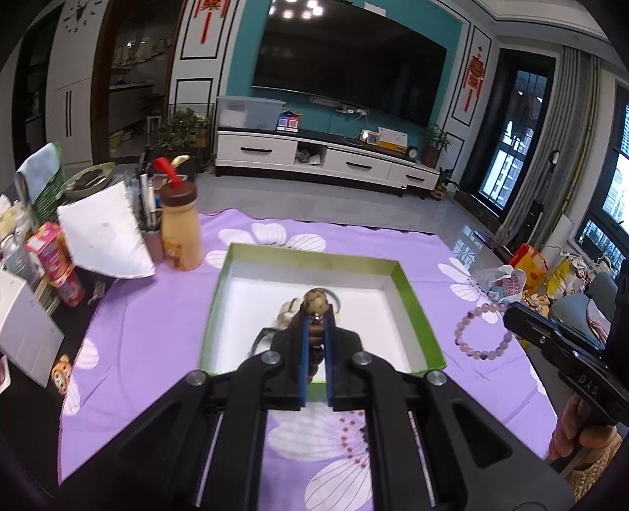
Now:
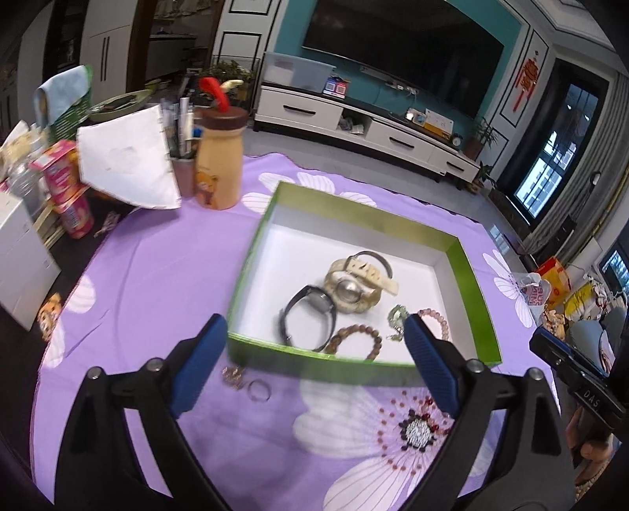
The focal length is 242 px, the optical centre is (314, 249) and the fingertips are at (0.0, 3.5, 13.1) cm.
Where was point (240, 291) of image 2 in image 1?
[208, 340]
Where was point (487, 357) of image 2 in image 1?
[433, 362]
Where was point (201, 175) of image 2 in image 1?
[168, 244]
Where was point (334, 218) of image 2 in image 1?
[284, 264]
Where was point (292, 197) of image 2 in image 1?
[245, 253]
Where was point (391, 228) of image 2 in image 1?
[337, 265]
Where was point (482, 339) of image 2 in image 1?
[427, 347]
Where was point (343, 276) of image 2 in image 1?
[293, 315]
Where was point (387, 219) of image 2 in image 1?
[332, 259]
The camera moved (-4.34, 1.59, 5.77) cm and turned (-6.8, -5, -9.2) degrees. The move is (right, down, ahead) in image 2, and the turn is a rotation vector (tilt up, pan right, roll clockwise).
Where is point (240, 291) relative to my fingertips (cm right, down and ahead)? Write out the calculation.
Same point in image 1: (208, 340)
Lens distortion: too large to triangulate
Estimated depth ≈ 18.2 cm
Right of the camera ≈ -5.9 cm
Down from the camera ≈ 3.3 cm
From the fingertips = (right, down, depth) - fingertips = (-5.9, 3.3, 18.2) - (0.0, 3.5, 13.1) = (-5.9, -0.2, 5.1) cm
Is that point where the fingertips would close? no
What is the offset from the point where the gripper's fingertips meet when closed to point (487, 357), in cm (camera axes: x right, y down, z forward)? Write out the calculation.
Same point in image 1: (433, 362)
Lens distortion: too large to triangulate
Estimated depth ≈ 20.2 cm
Right of the camera ≈ 19.7 cm
Down from the camera ≈ 12.4 cm
From the fingertips = (right, down, depth) - fingertips = (19.7, 12.4, 20.2) - (0.0, 3.5, 13.1) = (19.7, 8.9, 7.1) cm
Is that point where the fingertips would close? no
